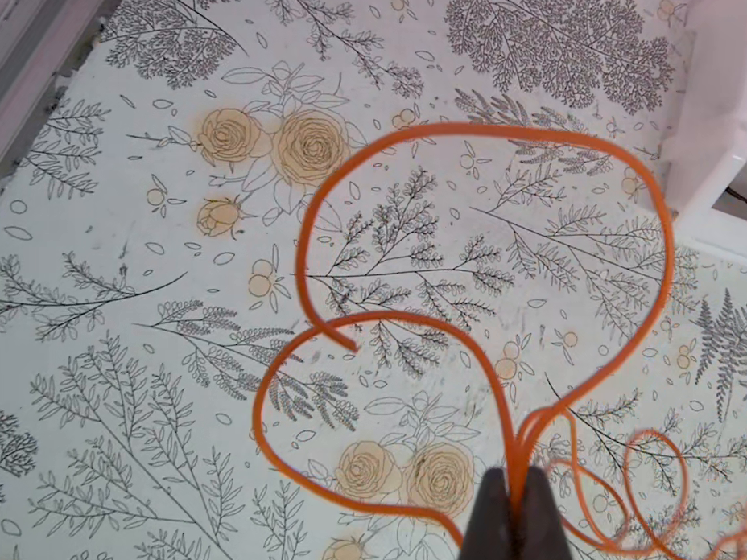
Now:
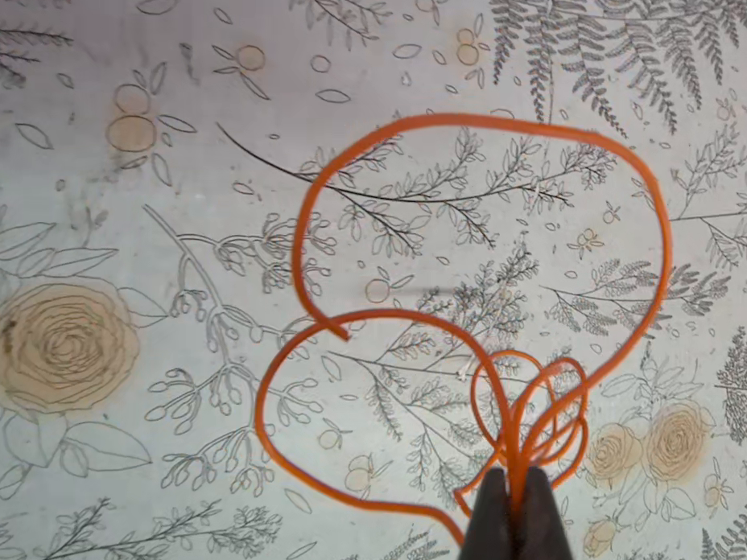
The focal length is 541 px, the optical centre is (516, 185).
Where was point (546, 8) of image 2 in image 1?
[735, 342]
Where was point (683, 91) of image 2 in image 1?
out of view
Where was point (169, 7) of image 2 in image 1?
[541, 305]
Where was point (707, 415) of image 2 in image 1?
out of view
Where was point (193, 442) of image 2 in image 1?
out of view
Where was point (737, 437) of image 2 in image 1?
out of view
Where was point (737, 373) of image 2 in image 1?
out of view
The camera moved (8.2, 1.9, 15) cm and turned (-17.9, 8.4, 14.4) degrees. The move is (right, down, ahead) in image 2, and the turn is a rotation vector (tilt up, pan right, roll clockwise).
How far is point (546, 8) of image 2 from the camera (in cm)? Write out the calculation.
In image 1: (735, 342)
Lens distortion: small, but non-square pixels can throw off triangulation
Depth by eye ≈ 23.0 cm
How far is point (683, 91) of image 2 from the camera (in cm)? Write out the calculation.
In image 1: out of view, so can't triangulate
Depth by eye ≈ 26.4 cm
